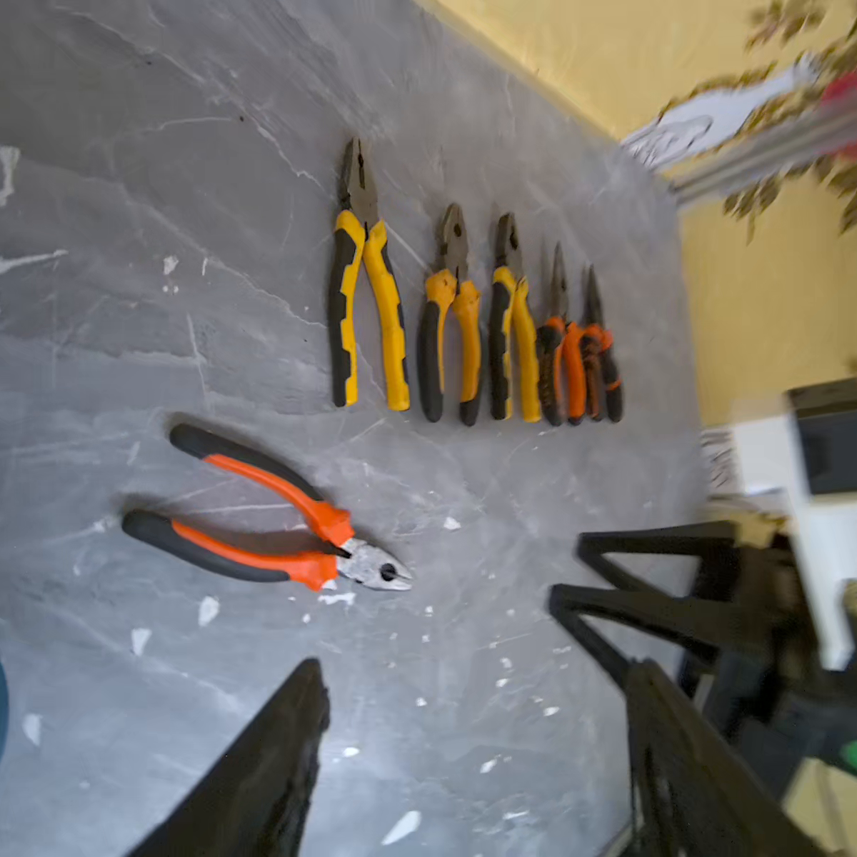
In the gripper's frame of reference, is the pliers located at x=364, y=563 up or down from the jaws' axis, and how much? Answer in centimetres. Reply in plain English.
The up/down move of the end effector in its own frame that lines it up with the pliers located at x=364, y=563 is 12.6 centimetres down.
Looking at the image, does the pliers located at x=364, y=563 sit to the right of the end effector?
No.
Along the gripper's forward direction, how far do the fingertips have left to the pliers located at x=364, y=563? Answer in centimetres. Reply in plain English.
The approach depth from the fingertips to the pliers located at x=364, y=563 is about 16.6 centimetres.
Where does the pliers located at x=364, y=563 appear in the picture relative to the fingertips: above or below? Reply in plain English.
In the picture, the pliers located at x=364, y=563 is above the fingertips.
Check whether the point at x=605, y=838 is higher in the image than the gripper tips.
No.
